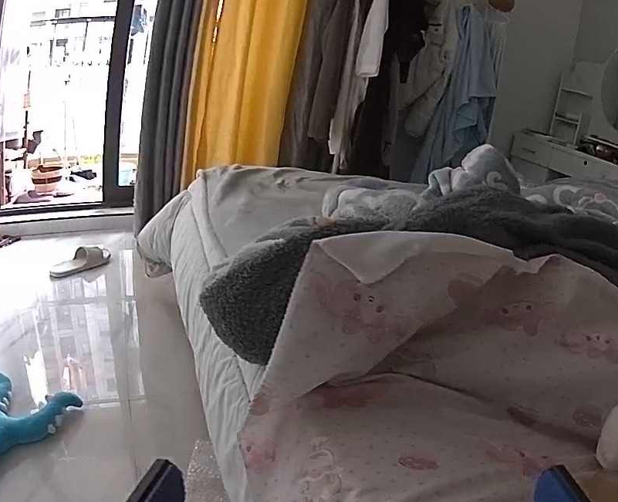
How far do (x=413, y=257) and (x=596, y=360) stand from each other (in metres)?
0.194

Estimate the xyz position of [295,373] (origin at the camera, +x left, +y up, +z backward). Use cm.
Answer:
(1.1, -9.4, -35.9)

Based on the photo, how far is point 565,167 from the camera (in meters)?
2.159

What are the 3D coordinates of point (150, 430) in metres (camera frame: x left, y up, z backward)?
(0.339, -0.359, -0.901)

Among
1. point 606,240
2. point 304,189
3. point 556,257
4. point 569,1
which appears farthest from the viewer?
point 569,1

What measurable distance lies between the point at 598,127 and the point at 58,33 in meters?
3.071

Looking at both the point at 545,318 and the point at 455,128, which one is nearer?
the point at 545,318

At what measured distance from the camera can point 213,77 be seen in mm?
1798

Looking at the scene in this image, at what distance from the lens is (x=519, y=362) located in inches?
14.89

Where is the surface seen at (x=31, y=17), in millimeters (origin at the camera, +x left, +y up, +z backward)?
(1411, 1247, -1899)

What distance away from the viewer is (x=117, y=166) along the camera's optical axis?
2082 mm

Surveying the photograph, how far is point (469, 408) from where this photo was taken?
0.386 meters

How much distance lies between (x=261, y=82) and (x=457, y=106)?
85.1 centimetres

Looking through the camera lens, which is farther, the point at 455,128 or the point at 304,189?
the point at 455,128

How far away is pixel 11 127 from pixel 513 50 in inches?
101.96

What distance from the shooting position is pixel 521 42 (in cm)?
228.2

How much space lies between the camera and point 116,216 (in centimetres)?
201.0

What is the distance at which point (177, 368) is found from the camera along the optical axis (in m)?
1.113

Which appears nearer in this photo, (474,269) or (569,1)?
(474,269)

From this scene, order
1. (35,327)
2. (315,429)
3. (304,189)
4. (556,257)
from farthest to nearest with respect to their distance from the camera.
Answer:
(35,327) > (304,189) > (556,257) > (315,429)

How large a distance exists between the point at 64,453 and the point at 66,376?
0.870ft

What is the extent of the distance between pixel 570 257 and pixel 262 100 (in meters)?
1.657

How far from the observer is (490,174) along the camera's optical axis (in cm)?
78.7
